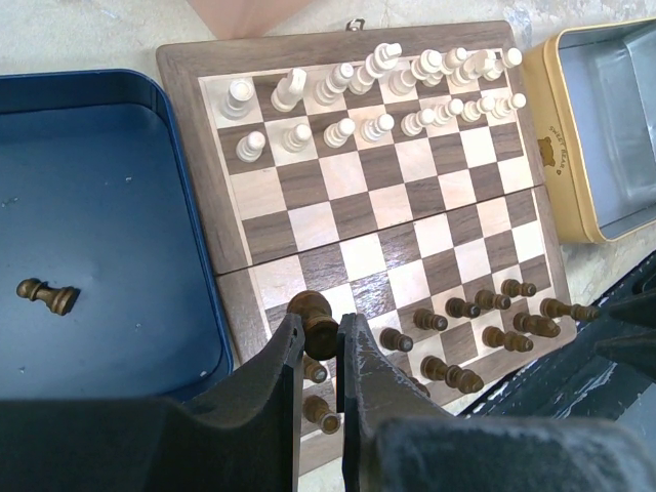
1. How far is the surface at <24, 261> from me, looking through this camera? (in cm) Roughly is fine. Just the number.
26
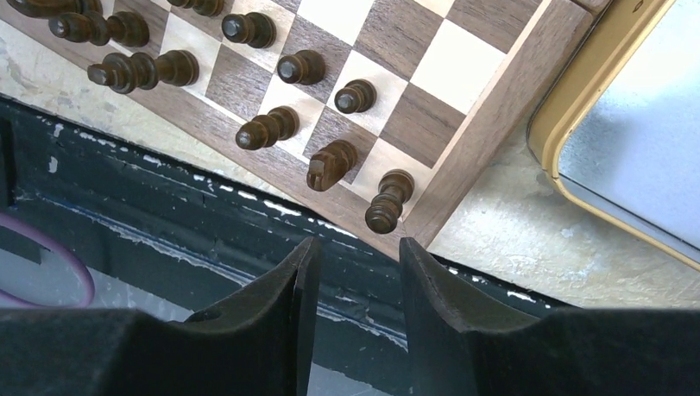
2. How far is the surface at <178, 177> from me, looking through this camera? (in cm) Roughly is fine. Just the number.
25
